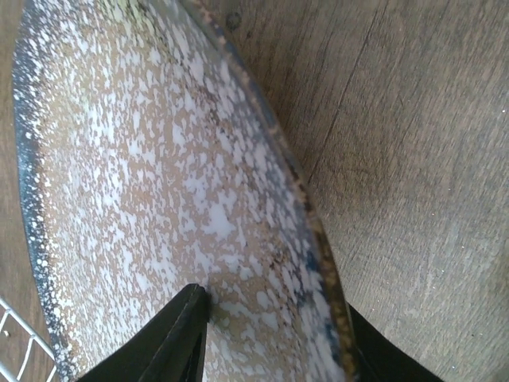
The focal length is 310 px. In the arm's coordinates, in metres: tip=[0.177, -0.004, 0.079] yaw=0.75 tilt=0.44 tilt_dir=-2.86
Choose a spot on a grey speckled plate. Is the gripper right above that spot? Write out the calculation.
Grey speckled plate: at (161, 185)
Where the gripper would land: (258, 303)
Error right in the image: about -0.046 m
Error up in the image: about 0.029 m
Image right, in the arm's axes = (cos(yaw), sin(yaw)) = (cos(0.75), sin(0.75)) = (0.732, 0.682)
Image up, in the arm's axes = (-sin(yaw), cos(yaw)) = (-0.682, 0.732)
Move = error right * image right + error up * image up = -0.046 * (0.732, 0.682) + 0.029 * (-0.682, 0.732) = (-0.053, -0.010) m
Target = tip + move = (0.177, -0.004) + (-0.053, -0.010) = (0.124, -0.014) m
Distance to move = sqrt((-0.053)^2 + (-0.010)^2) = 0.054 m
Lined up (within 0.02 m)? 0.054 >= 0.02, so no
